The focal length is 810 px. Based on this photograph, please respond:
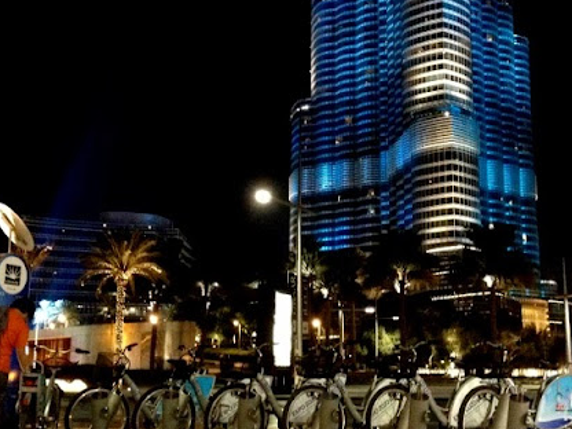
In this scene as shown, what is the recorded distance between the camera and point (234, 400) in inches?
399

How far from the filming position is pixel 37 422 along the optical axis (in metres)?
9.64

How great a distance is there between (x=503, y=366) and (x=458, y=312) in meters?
59.9

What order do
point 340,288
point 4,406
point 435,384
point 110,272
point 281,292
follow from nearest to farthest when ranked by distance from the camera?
point 4,406 < point 281,292 < point 435,384 < point 110,272 < point 340,288

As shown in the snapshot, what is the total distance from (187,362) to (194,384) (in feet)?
2.11

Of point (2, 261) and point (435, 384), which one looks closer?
point (2, 261)

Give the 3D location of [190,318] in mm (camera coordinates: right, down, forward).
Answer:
(-8328, 9092, 72319)

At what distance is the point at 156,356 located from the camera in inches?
1929

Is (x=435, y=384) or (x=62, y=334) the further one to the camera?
(x=62, y=334)

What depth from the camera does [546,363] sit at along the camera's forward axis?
33.8 feet

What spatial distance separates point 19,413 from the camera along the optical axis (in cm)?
899

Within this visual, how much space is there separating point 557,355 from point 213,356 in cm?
5010

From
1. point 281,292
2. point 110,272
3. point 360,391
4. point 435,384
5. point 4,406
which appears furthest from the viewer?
point 110,272

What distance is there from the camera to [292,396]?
956 cm

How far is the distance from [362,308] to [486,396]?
64884 millimetres

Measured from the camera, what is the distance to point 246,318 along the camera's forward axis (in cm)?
7253

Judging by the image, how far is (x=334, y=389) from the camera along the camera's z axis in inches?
348

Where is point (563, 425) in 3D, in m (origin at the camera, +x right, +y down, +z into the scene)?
(2.88, 2.20, 8.34)

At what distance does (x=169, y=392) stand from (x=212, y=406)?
65 cm

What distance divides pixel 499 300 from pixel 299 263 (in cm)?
6234

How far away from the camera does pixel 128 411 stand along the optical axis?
34.1 feet

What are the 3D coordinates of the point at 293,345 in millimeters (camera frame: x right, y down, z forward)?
(236, 3888, 24229)
